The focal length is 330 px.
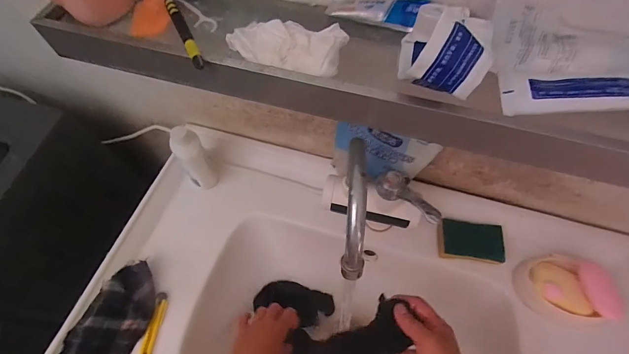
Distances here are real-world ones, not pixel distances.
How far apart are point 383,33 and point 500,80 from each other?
118 millimetres

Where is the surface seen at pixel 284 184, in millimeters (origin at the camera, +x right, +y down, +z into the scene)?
(-57, 14, 625)

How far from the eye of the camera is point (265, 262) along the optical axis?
61.4cm

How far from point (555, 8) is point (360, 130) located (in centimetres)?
25.4

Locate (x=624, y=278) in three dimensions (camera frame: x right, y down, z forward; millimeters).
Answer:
(474, 155, 504)

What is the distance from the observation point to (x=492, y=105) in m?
0.271

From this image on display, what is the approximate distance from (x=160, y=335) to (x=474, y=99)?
0.519 metres

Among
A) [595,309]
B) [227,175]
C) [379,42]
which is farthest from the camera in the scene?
[227,175]

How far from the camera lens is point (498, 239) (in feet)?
1.721

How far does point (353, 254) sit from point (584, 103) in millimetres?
223

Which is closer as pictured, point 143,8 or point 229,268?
point 143,8

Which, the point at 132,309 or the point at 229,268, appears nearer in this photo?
the point at 132,309

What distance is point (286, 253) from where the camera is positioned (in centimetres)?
62.7

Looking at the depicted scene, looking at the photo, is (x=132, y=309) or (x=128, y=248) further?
(x=128, y=248)

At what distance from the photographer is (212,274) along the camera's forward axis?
55.0cm

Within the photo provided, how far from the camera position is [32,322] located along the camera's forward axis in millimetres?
569

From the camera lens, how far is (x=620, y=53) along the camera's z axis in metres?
0.278

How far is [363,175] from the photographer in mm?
312

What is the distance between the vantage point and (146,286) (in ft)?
1.709

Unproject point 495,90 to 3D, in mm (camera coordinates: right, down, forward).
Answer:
(152, -72, 276)

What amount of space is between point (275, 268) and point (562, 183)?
1.587 feet

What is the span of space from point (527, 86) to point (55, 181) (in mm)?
727

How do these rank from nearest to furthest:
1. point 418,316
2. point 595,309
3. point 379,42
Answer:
point 379,42, point 418,316, point 595,309
